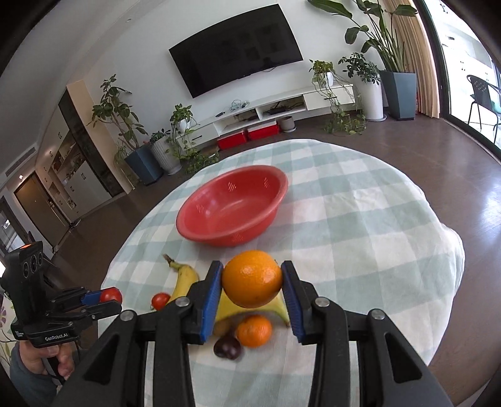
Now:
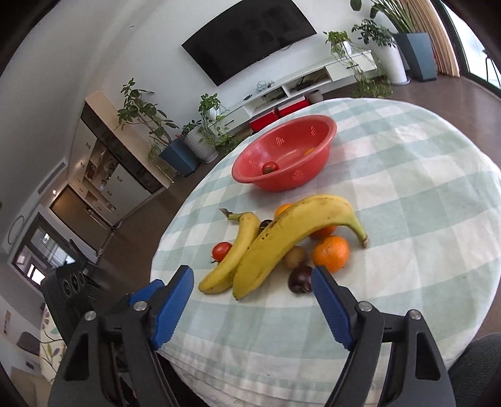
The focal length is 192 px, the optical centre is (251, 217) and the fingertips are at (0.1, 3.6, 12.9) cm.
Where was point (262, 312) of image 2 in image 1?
[193, 366]
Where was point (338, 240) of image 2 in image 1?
[261, 322]
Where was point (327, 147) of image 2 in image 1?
[273, 211]
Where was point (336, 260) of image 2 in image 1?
[256, 340]
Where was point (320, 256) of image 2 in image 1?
[241, 335]
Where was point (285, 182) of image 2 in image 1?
[225, 243]
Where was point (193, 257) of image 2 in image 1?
[137, 295]
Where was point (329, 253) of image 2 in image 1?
[250, 334]
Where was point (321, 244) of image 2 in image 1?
[244, 323]
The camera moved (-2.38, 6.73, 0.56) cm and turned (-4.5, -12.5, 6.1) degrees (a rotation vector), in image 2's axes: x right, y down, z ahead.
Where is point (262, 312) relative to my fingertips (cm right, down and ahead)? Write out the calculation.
Match in image 1: (193, 366)
Lens distortion: too large to triangulate
Depth by eye ≈ 19.1 cm
Right of the camera ≈ 1.2 cm
Down from the camera ≈ 10.3 cm
Offset = (right, down, depth) - fingertips = (1.2, 10.3, 19.1) - (0.1, 3.6, 12.9) = (1.1, 6.7, 6.2) cm
Would the fingertips close on that exact spot? no
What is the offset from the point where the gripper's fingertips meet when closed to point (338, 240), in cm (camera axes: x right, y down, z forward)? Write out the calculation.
Match in image 1: (261, 322)
Lens distortion: too large to triangulate
Depth by eye ≈ 16.5 cm
Right of the camera ≈ 8.1 cm
Down from the camera ≈ 2.2 cm
Offset = (right, down, depth) - fingertips = (8.1, 2.2, 16.5) - (0.1, 3.6, 12.9) = (8.0, -1.4, 3.6) cm
Would the fingertips close on that exact spot? no
